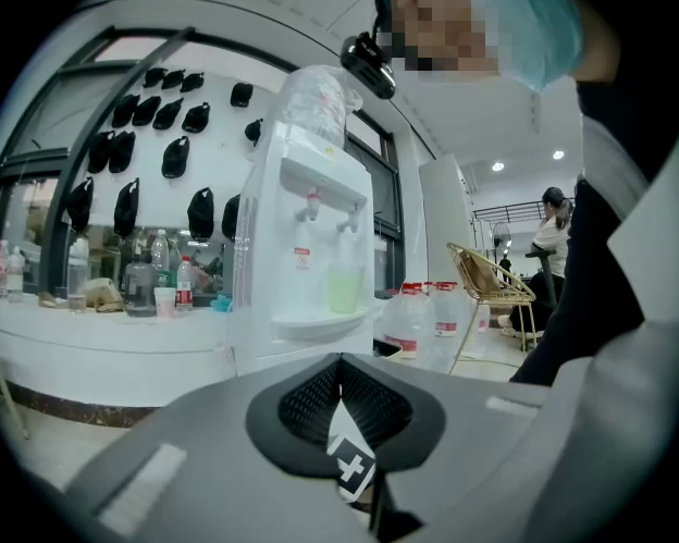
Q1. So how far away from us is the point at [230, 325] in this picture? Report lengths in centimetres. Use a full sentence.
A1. The point at [230, 325] lies at roughly 49.3 cm from the camera.

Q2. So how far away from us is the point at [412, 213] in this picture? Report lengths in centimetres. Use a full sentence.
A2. The point at [412, 213] lies at roughly 164.0 cm from the camera.

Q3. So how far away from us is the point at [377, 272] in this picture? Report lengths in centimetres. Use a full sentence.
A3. The point at [377, 272] lies at roughly 165.0 cm from the camera.

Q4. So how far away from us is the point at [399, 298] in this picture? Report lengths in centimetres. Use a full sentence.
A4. The point at [399, 298] lies at roughly 79.8 cm from the camera.

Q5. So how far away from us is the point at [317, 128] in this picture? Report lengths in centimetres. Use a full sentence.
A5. The point at [317, 128] lies at roughly 36.5 cm from the camera.

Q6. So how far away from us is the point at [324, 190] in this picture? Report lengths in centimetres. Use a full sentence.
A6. The point at [324, 190] lies at roughly 33.7 cm from the camera.

